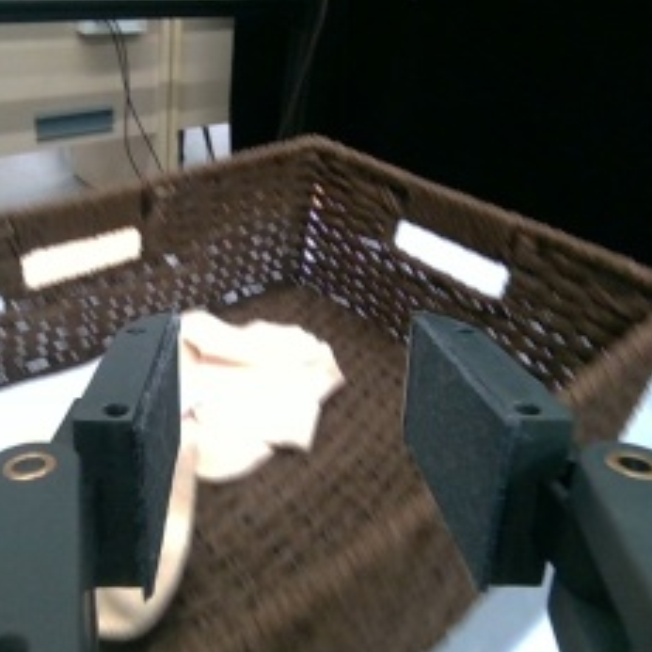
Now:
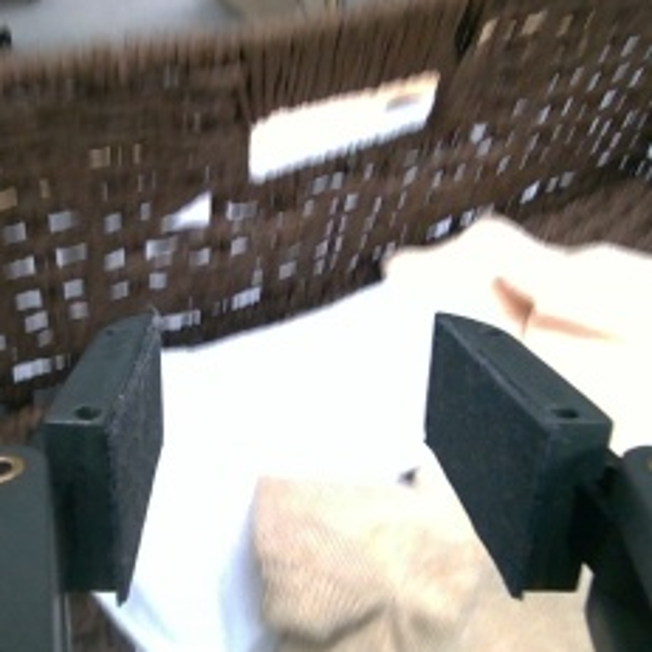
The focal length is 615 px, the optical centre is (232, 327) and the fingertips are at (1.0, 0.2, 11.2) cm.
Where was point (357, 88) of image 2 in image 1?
[83, 236]
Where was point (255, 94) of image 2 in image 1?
[21, 240]
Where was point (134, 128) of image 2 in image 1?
out of view
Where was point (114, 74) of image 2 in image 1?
out of view
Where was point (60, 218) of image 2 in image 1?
out of view
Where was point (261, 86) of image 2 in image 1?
[23, 236]
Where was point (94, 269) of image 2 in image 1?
out of view
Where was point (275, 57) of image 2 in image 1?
[29, 222]
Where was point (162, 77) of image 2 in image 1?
out of view
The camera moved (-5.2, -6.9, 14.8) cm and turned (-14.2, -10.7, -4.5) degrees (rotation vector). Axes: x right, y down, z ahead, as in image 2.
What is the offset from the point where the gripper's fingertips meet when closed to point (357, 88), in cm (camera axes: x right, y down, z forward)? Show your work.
Match in image 1: (83, 236)
Lens distortion: small
Corrected for the turn = (83, 236) rotated by (14.2, 10.7, 4.5) degrees = (209, 68)
Shift in x = 209 - 357 = -148 px
Pixels from centre = 209 - 232 = -23 px
Depth = (focal length · move right - pixels from centre · move ahead) / shift = (615 · (-5.2) - (-23) · 14.8) / (-148) = (-3198 - (-340.4)) / (-148) = -2857.6 / (-148) = 19.3 cm
Right of the camera = (x - centre x) · depth / focal length = (357 - 232) · 19.3 / 615 = 3.9 cm
Down from the camera = (y - centre y) · depth / focal length = (88 - 327) · 19.3 / 615 = -7.5 cm
From the fingertips = (right, down, depth) - fingertips = (3.9, -7.5, 19.3) - (1.0, 0.2, 11.2) = (2.9, -7.7, 8.1) cm
Between the fingers? no
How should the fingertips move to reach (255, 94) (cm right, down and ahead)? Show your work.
Match in image 1: (21, 240)
Lens distortion: small
Corrected for the turn = (21, 240) rotated by (14.2, 10.7, 4.5) degrees = (147, 70)
Shift in x = 147 - 255 = -108 px
Pixels from centre = 147 - 232 = -85 px
Depth = (focal length · move right - pixels from centre · move ahead) / shift = (615 · (-5.2) - (-85) · 14.8) / (-108) = (-3198 - (-1258)) / (-108) = -1940 / (-108) = 18.0 cm
Right of the camera = (x - centre x) · depth / focal length = (255 - 232) · 18.0 / 615 = 0.7 cm
Down from the camera = (y - centre y) · depth / focal length = (94 - 327) · 18.0 / 615 = -6.8 cm
From the fingertips = (right, down, depth) - fingertips = (0.7, -6.8, 18.0) - (1.0, 0.2, 11.2) = (-0.3, -7.0, 6.8) cm
Between the fingers? no
